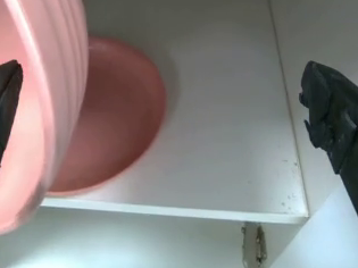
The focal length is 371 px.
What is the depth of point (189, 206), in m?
0.266
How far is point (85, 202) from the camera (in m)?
0.276
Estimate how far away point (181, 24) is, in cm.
37.1
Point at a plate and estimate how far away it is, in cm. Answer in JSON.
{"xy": [118, 104], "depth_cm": 30.5}
